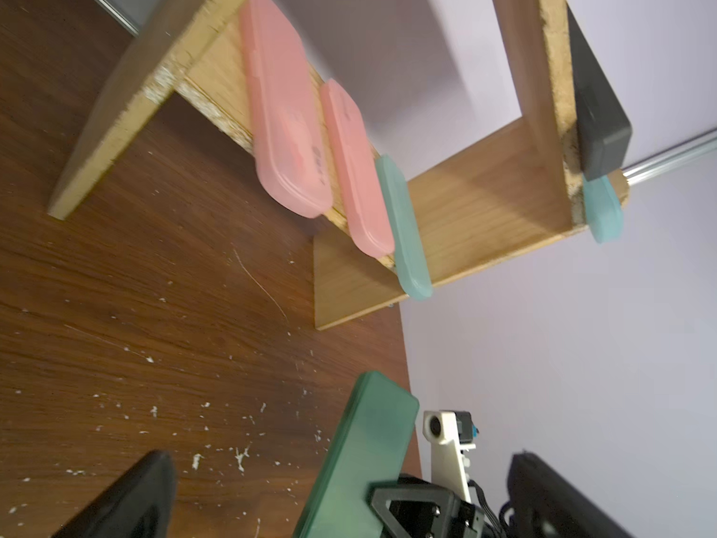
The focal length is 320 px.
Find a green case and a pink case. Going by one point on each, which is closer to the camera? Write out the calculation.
Green case: at (371, 440), depth ≈ 30.8 cm
Pink case: at (362, 193), depth ≈ 35.1 cm
Depths: 30.8 < 35.1
Closer: green case
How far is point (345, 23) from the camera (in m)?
0.491
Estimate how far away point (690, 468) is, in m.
0.547
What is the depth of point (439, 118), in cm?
62.6
